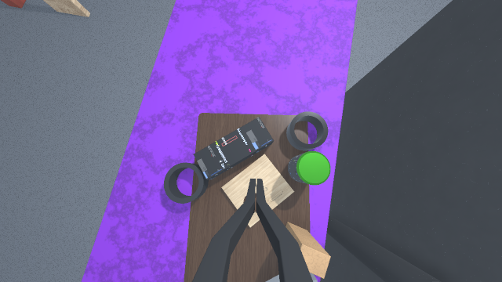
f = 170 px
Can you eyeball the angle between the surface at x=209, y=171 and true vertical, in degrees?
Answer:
89
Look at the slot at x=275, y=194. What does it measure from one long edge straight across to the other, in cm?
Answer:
1.9
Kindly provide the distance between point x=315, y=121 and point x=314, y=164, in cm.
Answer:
14.8
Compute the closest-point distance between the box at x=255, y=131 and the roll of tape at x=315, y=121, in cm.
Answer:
4.8
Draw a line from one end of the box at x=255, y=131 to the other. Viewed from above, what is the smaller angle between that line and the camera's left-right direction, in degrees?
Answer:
30
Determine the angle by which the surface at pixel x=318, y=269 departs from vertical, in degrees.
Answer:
90
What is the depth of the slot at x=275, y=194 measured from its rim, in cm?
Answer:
0.6
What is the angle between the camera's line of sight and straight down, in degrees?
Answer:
10
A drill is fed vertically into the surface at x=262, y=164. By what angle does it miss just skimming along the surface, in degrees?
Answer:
90
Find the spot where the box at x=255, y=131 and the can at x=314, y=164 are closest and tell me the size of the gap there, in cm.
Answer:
6.8
